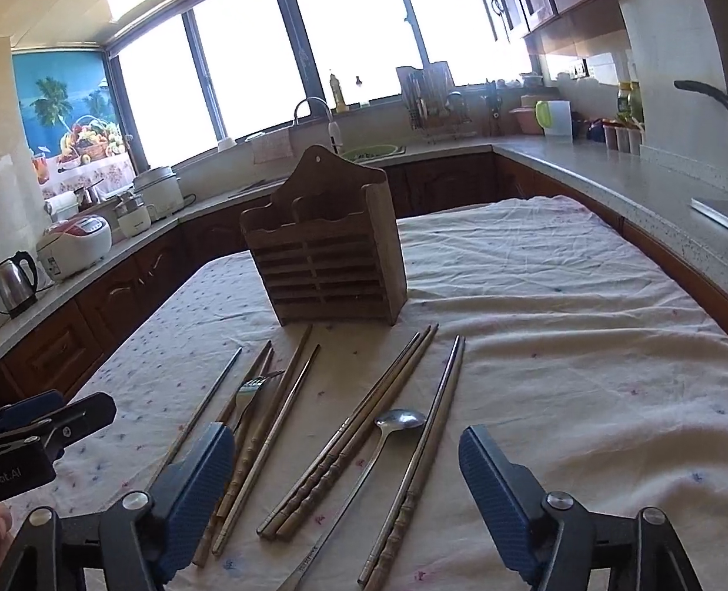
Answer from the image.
1. Tell me the distance from the viewpoint to the chopsticks at (419, 457). (Unit: millimeters) A rough figure will do.
208
2. Which is the more faraway one, the surface at (438, 338) or the metal spoon at (344, 511)?
surface at (438, 338)
3. How far is the surface at (175, 71) from where the picture was taken? (Unit: millimeters) A rough figure will do.
1840
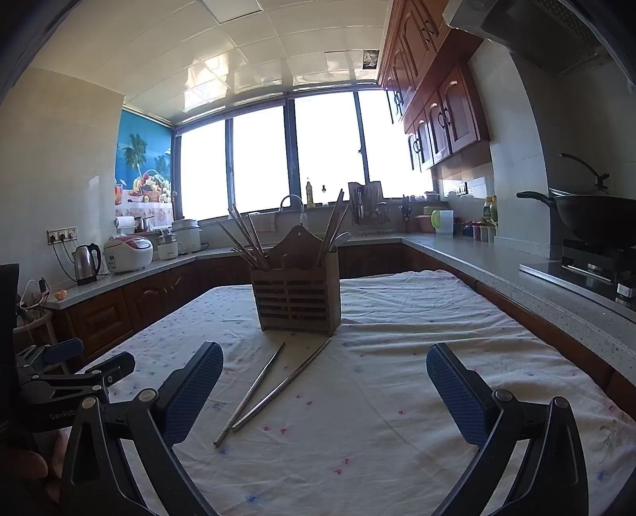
4. Tell me the distance from the viewpoint to the surface at (337, 167). (Unit: millimeters) A rough figure will do.
2094
5. Which is the more faraway one, the surface at (324, 125) or the surface at (480, 236)?
surface at (324, 125)
6. How far is the wooden holder at (297, 302) from where the picture was taken? (Unit: millimeters) A rough figure will do.
407
